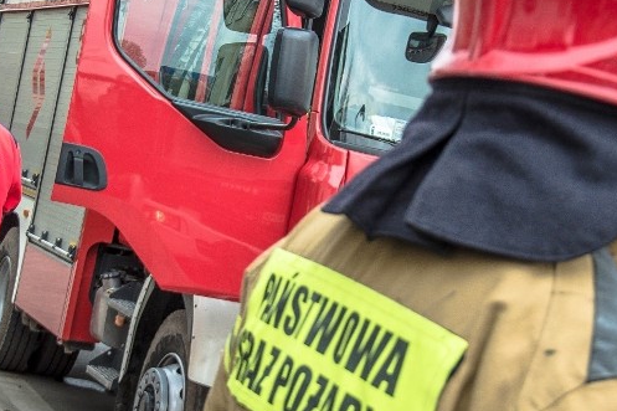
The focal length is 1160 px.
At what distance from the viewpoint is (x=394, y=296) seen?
54.7 inches

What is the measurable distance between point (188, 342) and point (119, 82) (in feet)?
4.47

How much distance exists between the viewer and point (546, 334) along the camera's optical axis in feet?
3.83

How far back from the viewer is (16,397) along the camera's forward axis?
8.05 m

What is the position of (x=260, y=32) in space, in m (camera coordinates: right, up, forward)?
(-0.25, 0.88, 5.89)

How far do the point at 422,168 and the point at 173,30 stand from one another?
4.78m

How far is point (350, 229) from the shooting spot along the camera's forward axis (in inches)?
62.0

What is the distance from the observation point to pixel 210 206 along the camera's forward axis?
5.81 m

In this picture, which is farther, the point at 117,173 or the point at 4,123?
the point at 4,123

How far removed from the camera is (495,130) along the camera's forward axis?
4.26 ft

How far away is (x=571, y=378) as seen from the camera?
1.12 metres

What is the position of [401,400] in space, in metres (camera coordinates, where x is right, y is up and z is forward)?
(0.10, -0.22, 1.30)

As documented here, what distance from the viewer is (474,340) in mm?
1221

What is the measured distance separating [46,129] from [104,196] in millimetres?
2263

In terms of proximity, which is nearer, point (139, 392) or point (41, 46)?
point (139, 392)

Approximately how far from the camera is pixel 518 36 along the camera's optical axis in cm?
141

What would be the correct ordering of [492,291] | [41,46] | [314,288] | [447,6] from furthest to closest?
[41,46], [447,6], [314,288], [492,291]

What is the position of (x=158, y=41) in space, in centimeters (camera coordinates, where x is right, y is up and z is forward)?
(-78, 85, 604)

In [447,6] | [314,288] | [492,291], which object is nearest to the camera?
[492,291]

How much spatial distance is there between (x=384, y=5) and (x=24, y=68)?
417 centimetres

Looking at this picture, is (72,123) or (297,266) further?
(72,123)

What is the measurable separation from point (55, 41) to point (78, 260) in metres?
2.01

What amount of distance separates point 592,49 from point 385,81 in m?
4.39
